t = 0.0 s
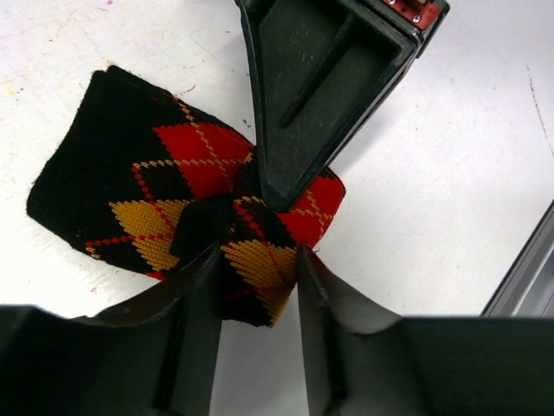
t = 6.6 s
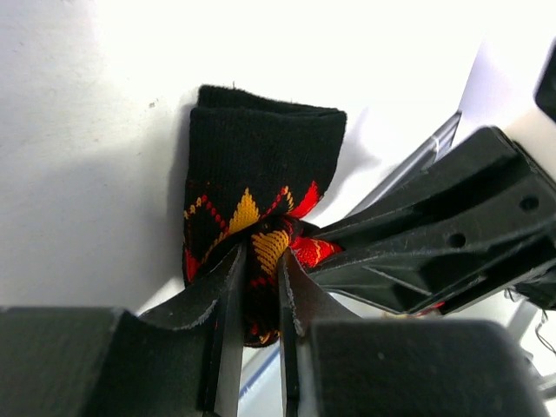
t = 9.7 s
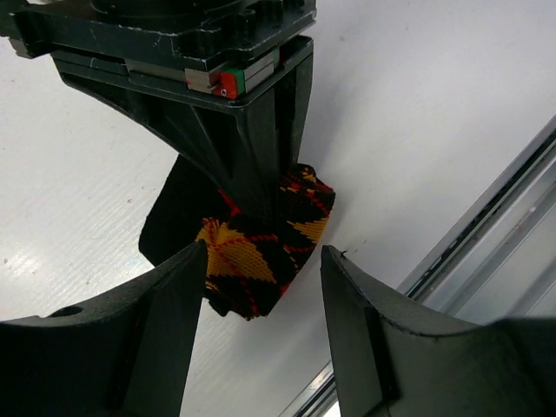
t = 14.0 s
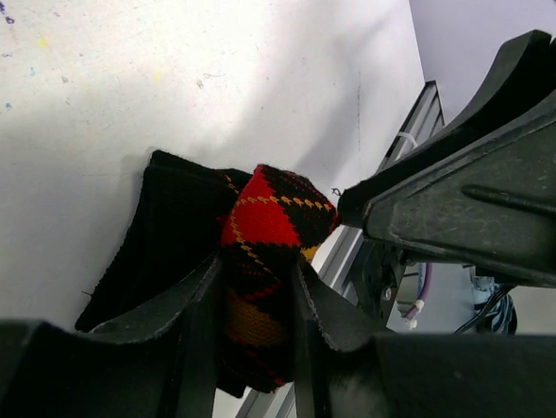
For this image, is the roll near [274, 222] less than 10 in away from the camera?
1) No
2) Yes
2) Yes
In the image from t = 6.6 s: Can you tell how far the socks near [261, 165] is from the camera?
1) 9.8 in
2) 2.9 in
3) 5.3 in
3) 5.3 in
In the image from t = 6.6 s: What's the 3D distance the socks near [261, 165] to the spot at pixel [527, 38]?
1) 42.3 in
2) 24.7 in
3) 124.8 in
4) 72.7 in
2) 24.7 in
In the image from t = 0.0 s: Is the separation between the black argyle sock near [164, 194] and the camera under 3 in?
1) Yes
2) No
2) No
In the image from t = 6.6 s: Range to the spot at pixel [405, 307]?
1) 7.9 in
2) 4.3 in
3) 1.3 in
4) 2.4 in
1) 7.9 in
